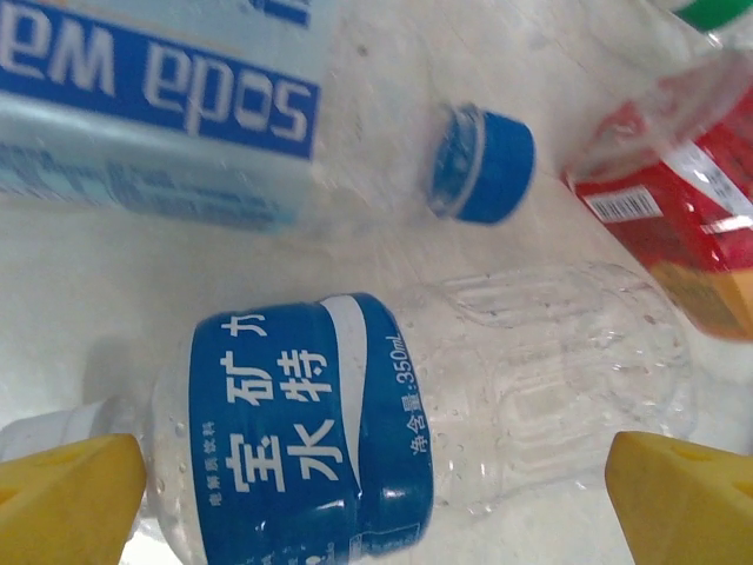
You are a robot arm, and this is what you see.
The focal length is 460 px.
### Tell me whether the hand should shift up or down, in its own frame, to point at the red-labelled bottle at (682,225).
Up.

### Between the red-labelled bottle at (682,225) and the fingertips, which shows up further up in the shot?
The red-labelled bottle at (682,225).

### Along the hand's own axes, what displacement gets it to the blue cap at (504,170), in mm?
Right by 36 mm; up by 45 mm; forward by 58 mm.

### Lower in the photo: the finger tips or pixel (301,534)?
Pixel (301,534).

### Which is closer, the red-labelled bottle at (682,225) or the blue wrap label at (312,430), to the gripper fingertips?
The blue wrap label.

